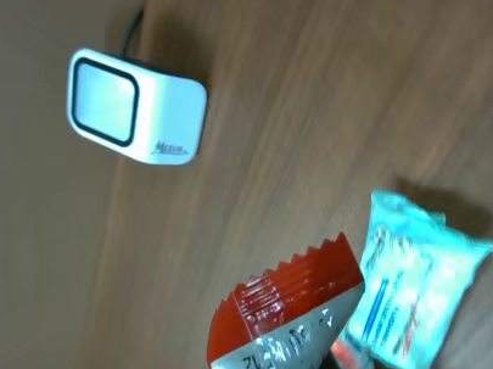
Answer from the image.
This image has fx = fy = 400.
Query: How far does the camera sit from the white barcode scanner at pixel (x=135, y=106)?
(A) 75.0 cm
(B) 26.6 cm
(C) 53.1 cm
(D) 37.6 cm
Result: D
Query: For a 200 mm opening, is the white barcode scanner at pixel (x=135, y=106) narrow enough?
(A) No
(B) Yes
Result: B
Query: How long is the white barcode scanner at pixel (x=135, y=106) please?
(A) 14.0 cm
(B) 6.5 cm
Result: A
